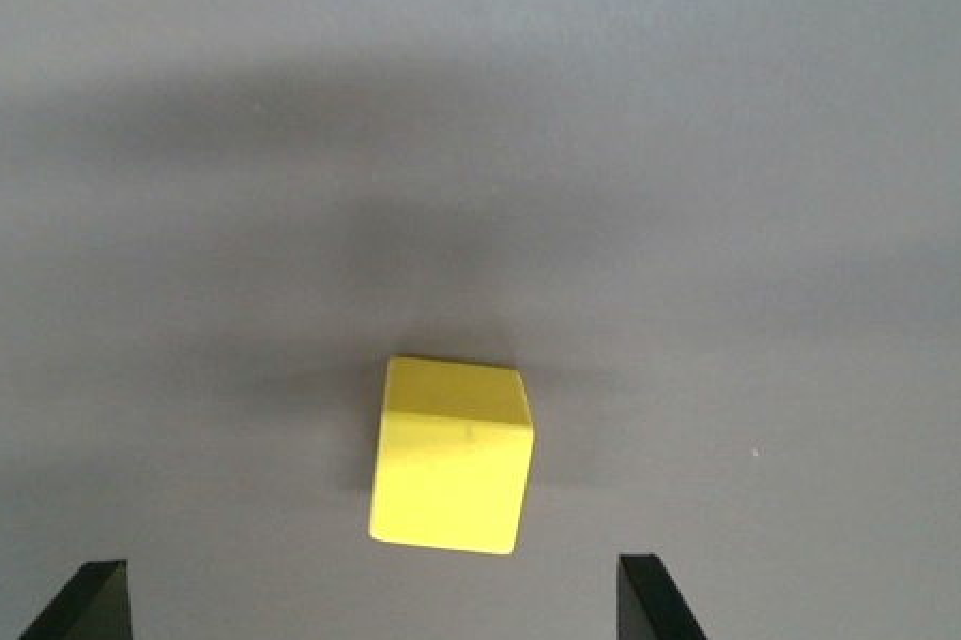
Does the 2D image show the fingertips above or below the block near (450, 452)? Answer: In the 2D image, the fingertips are below the block near (450, 452).
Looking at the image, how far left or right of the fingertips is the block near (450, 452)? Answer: It's 1.9 cm right.
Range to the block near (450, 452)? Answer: Approximately 26.7 cm.
